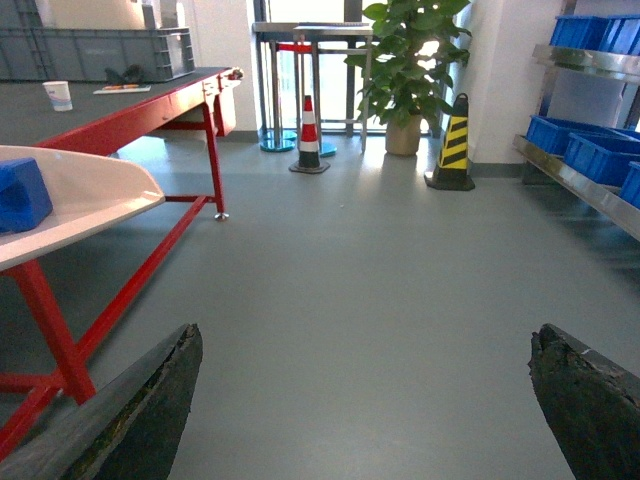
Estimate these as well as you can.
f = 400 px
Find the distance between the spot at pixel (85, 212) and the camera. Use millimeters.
Roughly 320 millimeters.
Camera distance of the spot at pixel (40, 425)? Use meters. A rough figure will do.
1.17 meters or so.
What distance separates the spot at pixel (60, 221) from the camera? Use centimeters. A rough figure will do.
It's about 30 centimeters away.
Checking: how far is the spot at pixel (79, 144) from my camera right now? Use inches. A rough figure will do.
Approximately 43 inches.
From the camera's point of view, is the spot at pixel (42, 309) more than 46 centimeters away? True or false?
True
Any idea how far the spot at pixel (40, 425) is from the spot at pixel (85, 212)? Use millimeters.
About 1193 millimeters, straight-line.
